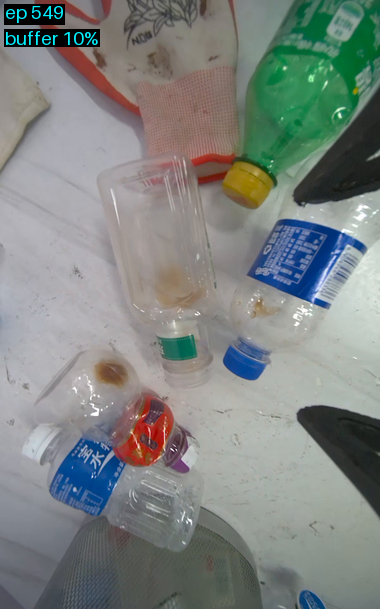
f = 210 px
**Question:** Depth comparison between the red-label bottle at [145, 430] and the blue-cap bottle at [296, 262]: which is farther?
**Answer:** the red-label bottle

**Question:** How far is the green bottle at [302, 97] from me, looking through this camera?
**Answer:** approx. 0.117 m

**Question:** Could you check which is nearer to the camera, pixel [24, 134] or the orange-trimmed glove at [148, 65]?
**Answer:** the orange-trimmed glove at [148, 65]

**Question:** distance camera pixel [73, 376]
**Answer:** approx. 0.168 m

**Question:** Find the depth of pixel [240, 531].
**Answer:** approx. 0.246 m

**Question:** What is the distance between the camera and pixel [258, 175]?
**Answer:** approx. 0.136 m

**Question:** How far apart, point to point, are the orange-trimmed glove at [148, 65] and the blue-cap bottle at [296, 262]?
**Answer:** approx. 0.171 m

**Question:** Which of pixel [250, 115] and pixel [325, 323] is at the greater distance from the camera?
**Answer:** pixel [325, 323]

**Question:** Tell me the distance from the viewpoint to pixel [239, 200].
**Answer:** approx. 0.153 m

